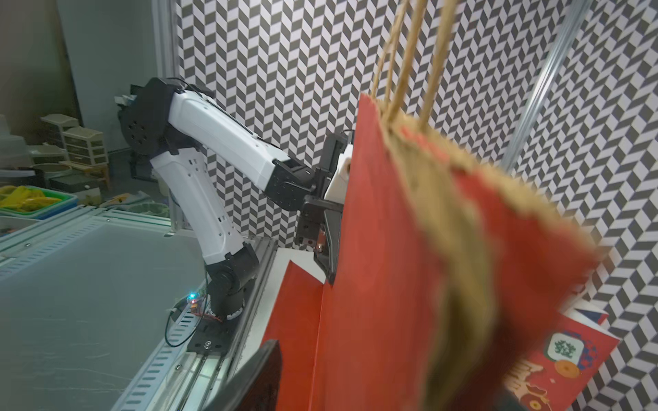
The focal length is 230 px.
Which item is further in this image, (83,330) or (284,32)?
(284,32)

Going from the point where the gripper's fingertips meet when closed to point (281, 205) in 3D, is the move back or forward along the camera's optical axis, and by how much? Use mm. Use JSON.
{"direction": "forward", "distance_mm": 247}

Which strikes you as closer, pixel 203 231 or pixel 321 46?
pixel 203 231

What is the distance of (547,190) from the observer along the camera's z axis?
0.595 m

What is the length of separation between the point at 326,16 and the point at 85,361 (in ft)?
2.616

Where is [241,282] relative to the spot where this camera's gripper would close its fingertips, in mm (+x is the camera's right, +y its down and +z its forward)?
(-206, 70, 348)

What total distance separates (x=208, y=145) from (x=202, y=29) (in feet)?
1.355

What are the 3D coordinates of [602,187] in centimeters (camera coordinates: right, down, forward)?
(53.6, -5.4, 48.0)

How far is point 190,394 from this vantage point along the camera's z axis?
367 millimetres

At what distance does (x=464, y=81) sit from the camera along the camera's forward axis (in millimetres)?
662

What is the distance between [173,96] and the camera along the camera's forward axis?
333mm

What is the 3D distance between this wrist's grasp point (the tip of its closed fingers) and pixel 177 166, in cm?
41.5

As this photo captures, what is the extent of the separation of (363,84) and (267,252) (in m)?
0.539

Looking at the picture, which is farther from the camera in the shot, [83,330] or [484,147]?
[484,147]

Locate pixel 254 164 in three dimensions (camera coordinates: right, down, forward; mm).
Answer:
(-132, -67, 333)

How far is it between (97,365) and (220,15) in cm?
70.3

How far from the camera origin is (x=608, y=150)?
48.2cm

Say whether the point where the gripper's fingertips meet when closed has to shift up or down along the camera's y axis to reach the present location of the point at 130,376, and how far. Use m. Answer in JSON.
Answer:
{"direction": "down", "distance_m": 0.189}

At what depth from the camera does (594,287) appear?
18.25 inches

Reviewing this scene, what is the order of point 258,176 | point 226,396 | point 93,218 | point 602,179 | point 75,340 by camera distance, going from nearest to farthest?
point 226,396 < point 258,176 < point 75,340 < point 602,179 < point 93,218

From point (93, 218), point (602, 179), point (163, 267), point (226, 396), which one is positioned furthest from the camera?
point (93, 218)

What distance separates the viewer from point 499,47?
0.635 metres

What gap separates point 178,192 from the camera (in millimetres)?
393

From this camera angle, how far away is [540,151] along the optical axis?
628 millimetres

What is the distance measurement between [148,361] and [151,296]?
0.151 meters

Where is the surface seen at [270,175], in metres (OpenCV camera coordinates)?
(-0.106, -0.052, 0.329)

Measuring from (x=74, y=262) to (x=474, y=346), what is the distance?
79.7 centimetres
